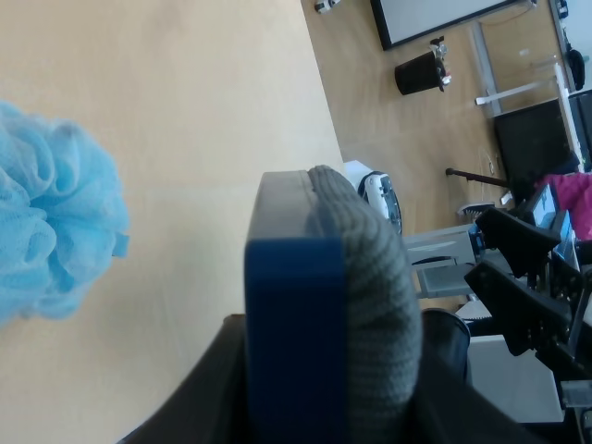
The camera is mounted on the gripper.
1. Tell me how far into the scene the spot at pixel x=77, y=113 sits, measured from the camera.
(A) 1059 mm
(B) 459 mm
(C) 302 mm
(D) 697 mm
B
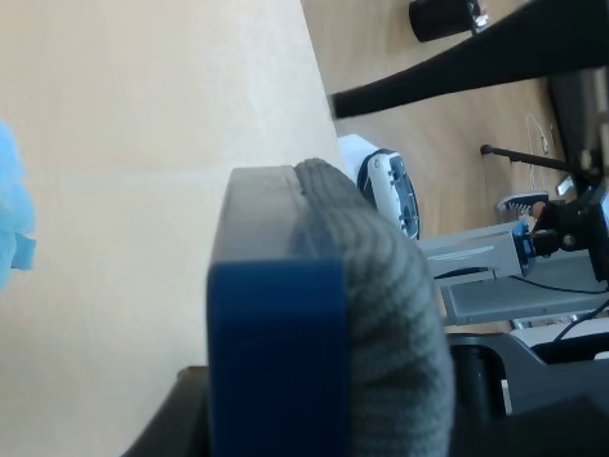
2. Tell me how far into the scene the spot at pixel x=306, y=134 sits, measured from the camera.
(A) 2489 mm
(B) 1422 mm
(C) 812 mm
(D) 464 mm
C
